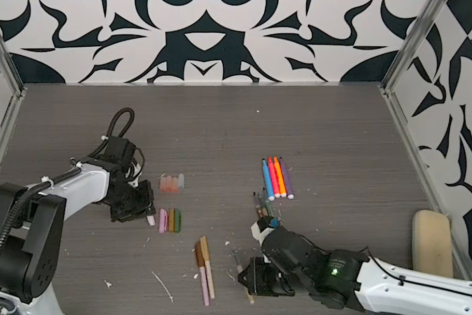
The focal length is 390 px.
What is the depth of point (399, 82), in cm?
123.6
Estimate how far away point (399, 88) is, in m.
1.245
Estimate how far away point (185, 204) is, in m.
0.975
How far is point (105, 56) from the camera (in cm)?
119.5
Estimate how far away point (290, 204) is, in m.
0.977
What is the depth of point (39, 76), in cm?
125.0
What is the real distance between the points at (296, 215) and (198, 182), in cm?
25.3
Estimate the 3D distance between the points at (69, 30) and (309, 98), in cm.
76.1
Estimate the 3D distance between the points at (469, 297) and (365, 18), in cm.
82.6
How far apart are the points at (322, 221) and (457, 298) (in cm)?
46.5
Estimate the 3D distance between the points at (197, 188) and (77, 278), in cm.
34.7
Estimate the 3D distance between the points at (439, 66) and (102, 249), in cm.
97.9
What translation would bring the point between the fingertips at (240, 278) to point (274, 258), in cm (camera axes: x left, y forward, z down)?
-3.3, -17.2, -9.9
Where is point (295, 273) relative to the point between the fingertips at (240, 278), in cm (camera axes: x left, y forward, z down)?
-6.3, -18.6, -8.1
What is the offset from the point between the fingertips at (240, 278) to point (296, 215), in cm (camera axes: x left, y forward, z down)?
-15.7, 14.6, -9.8
